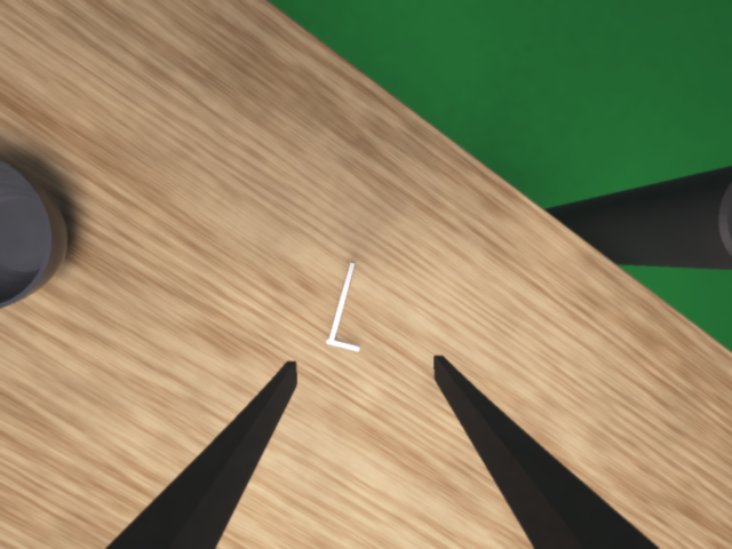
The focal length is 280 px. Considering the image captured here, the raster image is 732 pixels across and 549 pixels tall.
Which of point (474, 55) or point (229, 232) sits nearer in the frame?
point (229, 232)

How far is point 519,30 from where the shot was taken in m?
0.926

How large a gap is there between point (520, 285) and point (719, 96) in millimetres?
1481

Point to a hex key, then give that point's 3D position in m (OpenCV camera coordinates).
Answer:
(340, 312), at (-0.021, 0.031, 0.221)

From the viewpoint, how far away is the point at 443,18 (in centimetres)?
91.3

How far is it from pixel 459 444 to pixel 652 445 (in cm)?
17.6

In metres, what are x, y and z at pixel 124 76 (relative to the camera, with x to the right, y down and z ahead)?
(-0.180, -0.147, 0.206)

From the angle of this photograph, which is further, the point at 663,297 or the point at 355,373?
the point at 663,297

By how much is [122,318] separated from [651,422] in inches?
18.02

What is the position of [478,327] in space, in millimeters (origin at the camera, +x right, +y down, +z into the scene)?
(95, 45, 233)

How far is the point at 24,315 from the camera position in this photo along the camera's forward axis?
0.216 meters

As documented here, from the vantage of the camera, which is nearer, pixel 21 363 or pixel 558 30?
pixel 21 363

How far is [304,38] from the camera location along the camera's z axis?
20.9 centimetres

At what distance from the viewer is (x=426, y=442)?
0.239m

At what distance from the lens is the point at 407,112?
21.6 centimetres

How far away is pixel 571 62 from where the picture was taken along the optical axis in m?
0.941

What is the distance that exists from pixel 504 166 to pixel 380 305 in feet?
3.141

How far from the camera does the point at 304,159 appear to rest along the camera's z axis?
216 mm
